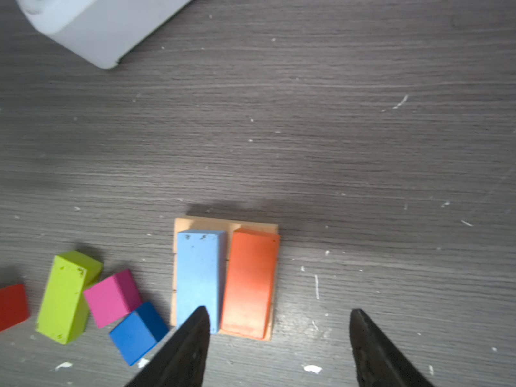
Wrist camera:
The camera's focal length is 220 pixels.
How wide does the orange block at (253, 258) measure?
Maybe 29 millimeters.
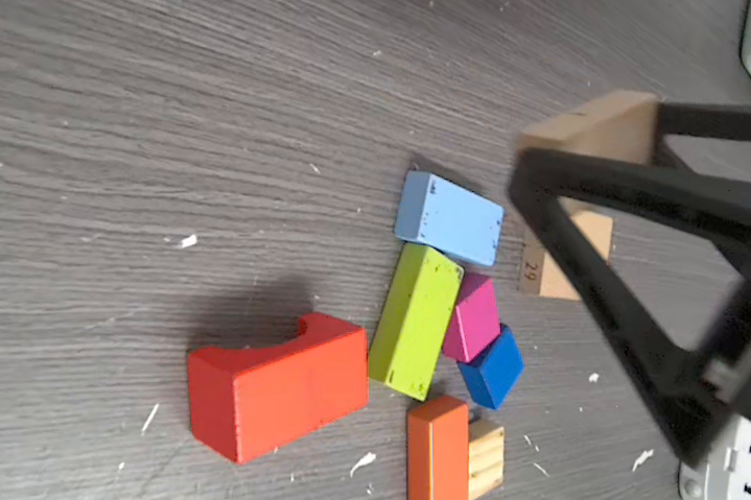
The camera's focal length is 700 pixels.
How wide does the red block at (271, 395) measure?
Maybe 33 millimeters.
